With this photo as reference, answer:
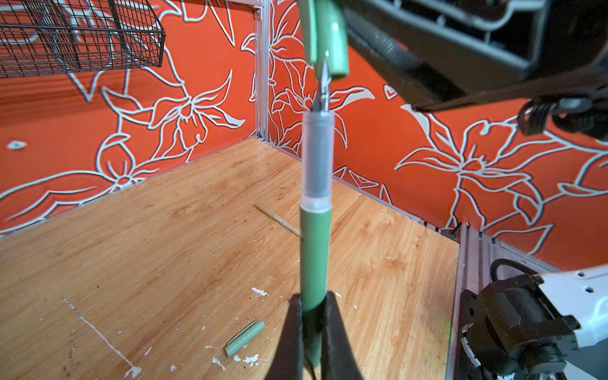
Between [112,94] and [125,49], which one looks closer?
[125,49]

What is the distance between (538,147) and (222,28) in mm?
789

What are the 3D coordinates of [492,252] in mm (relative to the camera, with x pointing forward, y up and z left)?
(510, -158, -439)

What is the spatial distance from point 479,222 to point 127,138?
89.7 centimetres

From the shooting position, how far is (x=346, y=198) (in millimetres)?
593

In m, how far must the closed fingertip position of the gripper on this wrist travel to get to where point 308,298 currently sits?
0.012

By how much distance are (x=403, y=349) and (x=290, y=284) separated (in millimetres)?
199

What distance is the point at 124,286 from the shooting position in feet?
1.135

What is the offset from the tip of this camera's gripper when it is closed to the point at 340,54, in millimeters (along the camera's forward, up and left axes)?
(-19, 93, -12)

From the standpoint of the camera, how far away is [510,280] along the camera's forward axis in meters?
0.282

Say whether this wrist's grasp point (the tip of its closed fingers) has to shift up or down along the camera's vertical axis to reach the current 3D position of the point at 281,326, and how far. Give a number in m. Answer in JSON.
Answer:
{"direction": "down", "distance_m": 0.158}

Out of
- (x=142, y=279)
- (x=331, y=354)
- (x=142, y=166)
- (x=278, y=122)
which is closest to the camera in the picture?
(x=331, y=354)

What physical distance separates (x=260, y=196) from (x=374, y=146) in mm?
355

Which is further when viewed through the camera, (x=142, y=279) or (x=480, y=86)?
(x=142, y=279)

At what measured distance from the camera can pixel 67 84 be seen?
0.397 metres

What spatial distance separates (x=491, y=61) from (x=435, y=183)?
58.3 cm

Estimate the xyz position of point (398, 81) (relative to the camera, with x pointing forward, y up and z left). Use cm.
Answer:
(10.1, 4.5, -4.2)

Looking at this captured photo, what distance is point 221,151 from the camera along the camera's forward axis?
69.0cm

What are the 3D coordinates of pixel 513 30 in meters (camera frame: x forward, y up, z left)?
(0.067, 0.045, -0.065)

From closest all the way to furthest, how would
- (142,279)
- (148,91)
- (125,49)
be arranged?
(142,279) → (125,49) → (148,91)

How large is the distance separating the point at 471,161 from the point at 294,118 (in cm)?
53.0

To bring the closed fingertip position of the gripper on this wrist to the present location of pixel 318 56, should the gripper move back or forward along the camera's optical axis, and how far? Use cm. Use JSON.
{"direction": "back", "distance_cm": 1.8}

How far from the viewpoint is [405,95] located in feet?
0.360

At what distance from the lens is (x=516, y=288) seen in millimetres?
275

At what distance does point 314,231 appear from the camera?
78mm

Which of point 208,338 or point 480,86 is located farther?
point 208,338

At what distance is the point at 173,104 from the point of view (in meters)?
0.560
